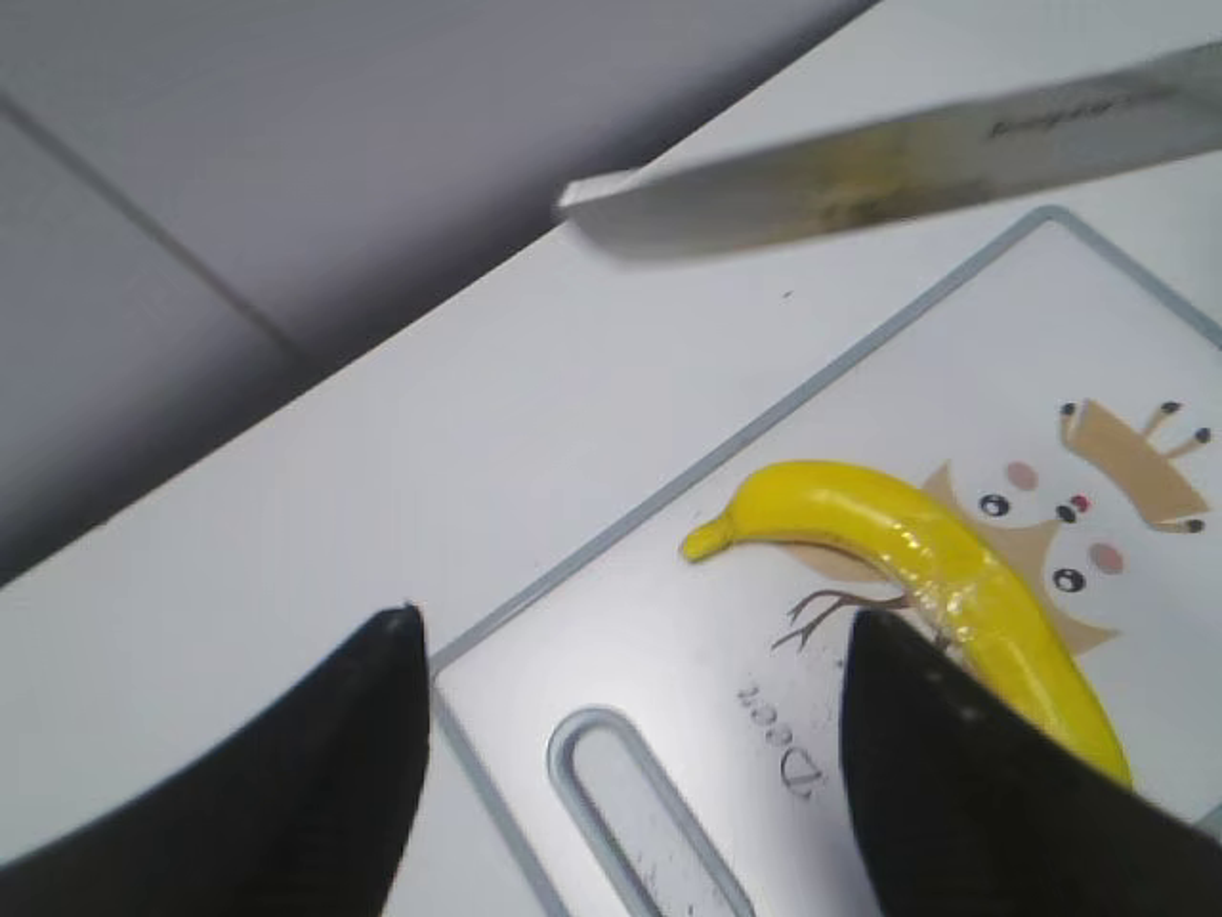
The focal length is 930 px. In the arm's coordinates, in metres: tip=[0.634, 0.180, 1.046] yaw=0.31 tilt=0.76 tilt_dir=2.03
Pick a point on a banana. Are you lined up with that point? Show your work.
Banana: at (860, 511)
Where the gripper would land if it went straight down: (717, 778)
Offset right in the image ≈ 0.059 m
Offset up in the image ≈ 0.095 m
Image right, in the arm's axes = (cos(yaw), sin(yaw)) = (cos(0.31), sin(0.31)) = (0.952, 0.305)
Image up, in the arm's axes = (-sin(yaw), cos(yaw)) = (-0.305, 0.952)
Move = offset right × image right + offset up × image up = 0.059 × (0.952, 0.305) + 0.095 × (-0.305, 0.952) = (0.027, 0.108) m
New position = tip + move = (0.634, 0.180) + (0.027, 0.108) = (0.661, 0.288) m
Distance to move = √(0.027² + 0.108²) = 0.111 m
Lined up (within 0.02 m)? 0.111 ≥ 0.02, so no
